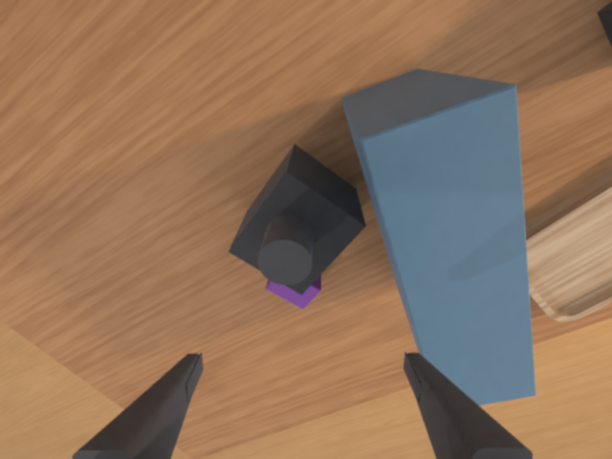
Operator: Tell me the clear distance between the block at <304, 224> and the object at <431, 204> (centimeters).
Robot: 1 cm
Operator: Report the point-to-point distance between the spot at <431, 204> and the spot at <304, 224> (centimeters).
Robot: 9 cm
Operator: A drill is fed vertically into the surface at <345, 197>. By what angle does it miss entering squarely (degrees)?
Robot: 90°
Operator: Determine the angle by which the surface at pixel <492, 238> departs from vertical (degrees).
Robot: 90°
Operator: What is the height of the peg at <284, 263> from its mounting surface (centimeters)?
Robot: 3 cm
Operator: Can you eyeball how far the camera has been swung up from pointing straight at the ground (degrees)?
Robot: 29°
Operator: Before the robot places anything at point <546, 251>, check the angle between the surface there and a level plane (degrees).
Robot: 0°
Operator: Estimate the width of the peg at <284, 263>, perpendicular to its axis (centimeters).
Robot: 3 cm
